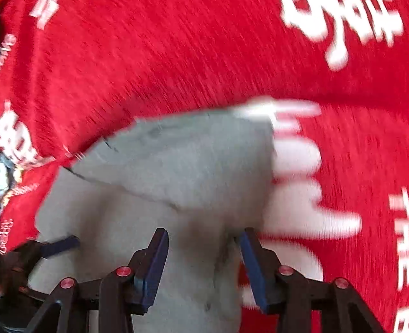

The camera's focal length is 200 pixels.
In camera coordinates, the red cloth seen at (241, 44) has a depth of 194 mm.
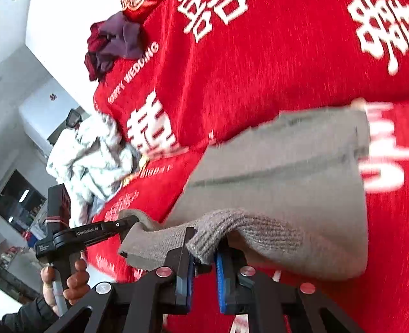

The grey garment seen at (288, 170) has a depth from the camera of 316 mm.
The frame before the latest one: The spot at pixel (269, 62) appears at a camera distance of 201 mm.
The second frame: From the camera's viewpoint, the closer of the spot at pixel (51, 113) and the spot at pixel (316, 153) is the spot at pixel (316, 153).
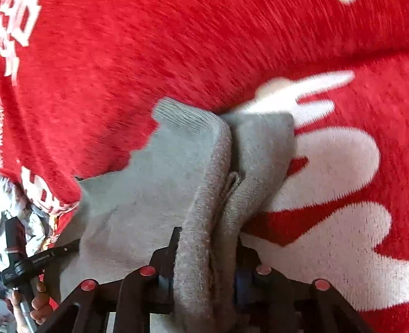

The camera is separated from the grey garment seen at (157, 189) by 206 mm.
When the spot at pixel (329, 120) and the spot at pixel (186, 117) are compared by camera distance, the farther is the spot at pixel (186, 117).
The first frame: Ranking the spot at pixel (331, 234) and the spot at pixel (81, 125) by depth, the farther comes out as the spot at pixel (81, 125).
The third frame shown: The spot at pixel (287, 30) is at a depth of 114 mm.
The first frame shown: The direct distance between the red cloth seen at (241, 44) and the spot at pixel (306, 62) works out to 80 mm.
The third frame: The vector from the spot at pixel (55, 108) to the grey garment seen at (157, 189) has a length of 211 mm.
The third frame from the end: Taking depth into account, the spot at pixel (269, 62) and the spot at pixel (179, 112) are 150 mm apart.
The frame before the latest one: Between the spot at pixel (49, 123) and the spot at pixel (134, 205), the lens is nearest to the spot at pixel (134, 205).
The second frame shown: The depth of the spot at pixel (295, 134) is 393 mm.
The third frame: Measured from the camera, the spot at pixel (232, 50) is 135 mm away.
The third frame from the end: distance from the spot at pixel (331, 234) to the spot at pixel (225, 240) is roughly 98 mm
